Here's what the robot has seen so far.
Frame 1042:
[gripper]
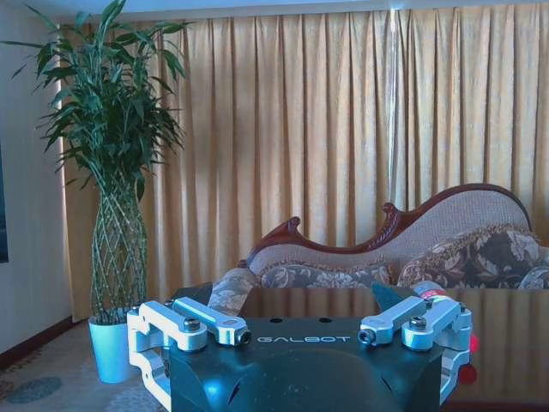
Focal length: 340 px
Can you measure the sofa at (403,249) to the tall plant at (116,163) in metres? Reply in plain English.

Straight-line distance, the sofa at (403,249) to the tall plant at (116,163): 1.70 meters.

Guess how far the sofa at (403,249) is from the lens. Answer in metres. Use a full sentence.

The distance from the camera to the sofa at (403,249) comes out to 1.94 meters.

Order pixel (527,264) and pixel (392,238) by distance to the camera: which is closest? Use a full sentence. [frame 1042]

Of pixel (527,264) and pixel (392,238), the camera is closer to pixel (527,264).

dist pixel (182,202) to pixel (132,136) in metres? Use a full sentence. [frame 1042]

Pixel (182,202) and pixel (132,136) are 0.82 meters apart.

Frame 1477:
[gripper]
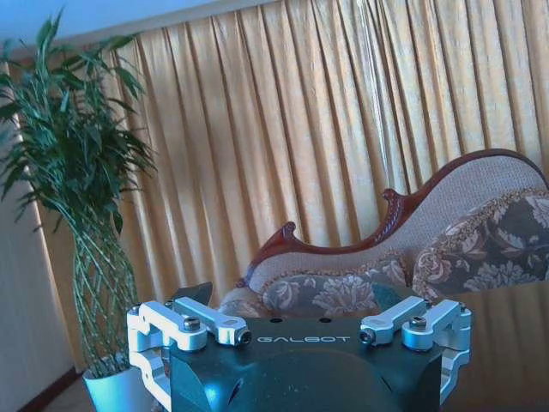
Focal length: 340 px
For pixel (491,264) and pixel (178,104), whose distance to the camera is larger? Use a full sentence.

Measured from the camera, the farther of pixel (491,264) and pixel (178,104) is pixel (178,104).

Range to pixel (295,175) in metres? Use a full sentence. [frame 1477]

The depth at pixel (295,175) is 2.35 meters.

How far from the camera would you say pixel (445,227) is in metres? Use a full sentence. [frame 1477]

The z-distance from the camera to pixel (445,227) is 1.67 meters.

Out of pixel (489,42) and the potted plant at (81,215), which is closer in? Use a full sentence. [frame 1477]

The nearer to the camera, of pixel (489,42) and the potted plant at (81,215), is the potted plant at (81,215).

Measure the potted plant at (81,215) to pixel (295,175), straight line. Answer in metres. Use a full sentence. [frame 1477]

The straight-line distance between the potted plant at (81,215) and pixel (295,175) is 1.32 meters.

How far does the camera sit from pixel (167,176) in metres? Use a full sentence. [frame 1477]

Pixel (167,176) has a depth from the camera of 2.41 meters.

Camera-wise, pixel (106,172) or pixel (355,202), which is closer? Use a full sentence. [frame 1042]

From the camera's viewpoint, the closer of pixel (106,172) and pixel (355,202) is pixel (106,172).

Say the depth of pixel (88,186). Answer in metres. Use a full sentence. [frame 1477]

Pixel (88,186) is at a depth of 1.68 meters.

